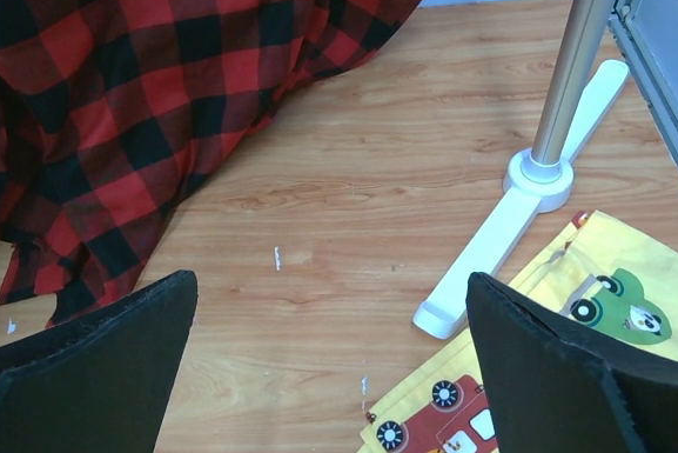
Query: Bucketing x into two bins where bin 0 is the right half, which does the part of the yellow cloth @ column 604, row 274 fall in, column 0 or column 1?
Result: column 0
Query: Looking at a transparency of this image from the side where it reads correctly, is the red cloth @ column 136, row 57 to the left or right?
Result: left
